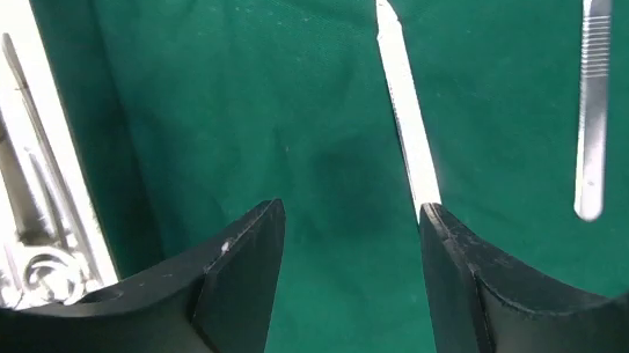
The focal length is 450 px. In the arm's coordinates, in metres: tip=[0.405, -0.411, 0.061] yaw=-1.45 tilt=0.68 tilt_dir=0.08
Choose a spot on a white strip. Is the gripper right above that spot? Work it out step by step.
White strip: at (415, 145)
Spot straight below the gripper: (351, 182)
Offset right in the image: about 0.026 m
Offset up in the image: about 0.015 m
Image right, in the arm's axes = (cos(yaw), sin(yaw)) = (cos(-1.45), sin(-1.45)) = (0.121, -0.993)
Image up, in the arm's axes = (-sin(yaw), cos(yaw)) = (0.993, 0.121)
Move = offset right * image right + offset up * image up = 0.026 * (0.121, -0.993) + 0.015 * (0.993, 0.121) = (0.018, -0.024) m
New position = tip + move = (0.405, -0.411) + (0.018, -0.024) = (0.423, -0.435) m
Distance to move = sqrt(0.018^2 + (-0.024)^2) = 0.030 m
Lined up (within 0.02 m)? 0.030 >= 0.02, so no
